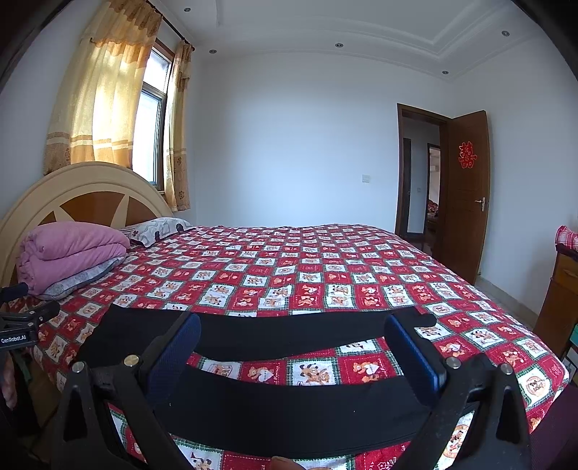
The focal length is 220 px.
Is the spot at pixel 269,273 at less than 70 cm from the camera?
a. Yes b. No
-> b
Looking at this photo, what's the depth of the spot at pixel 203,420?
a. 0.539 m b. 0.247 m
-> b
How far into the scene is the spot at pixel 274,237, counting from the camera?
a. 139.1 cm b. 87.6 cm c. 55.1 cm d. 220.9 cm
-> a
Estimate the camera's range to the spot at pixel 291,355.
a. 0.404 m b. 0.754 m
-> a
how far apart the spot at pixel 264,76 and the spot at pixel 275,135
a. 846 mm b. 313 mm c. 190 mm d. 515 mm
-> a
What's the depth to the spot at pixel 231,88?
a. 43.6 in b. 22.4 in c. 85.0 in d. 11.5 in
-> c
